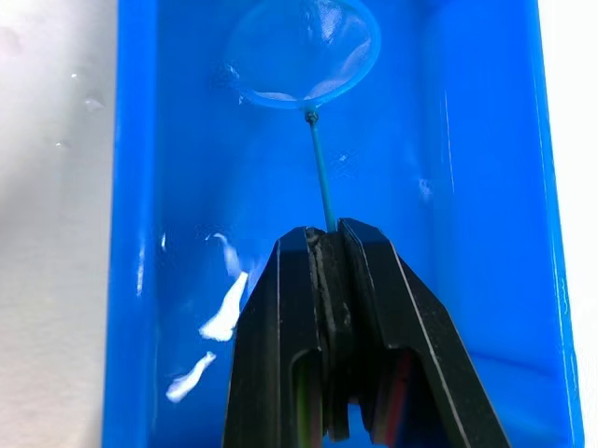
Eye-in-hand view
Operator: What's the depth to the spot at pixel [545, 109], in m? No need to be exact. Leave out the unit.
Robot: 0.17
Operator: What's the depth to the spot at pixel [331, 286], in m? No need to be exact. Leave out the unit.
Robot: 0.07
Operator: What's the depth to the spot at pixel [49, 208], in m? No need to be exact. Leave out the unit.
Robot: 0.14
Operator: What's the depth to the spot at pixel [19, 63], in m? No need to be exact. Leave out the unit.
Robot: 0.15
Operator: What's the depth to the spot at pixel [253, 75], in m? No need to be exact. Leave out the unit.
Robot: 0.16
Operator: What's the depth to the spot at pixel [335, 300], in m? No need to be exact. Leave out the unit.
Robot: 0.07
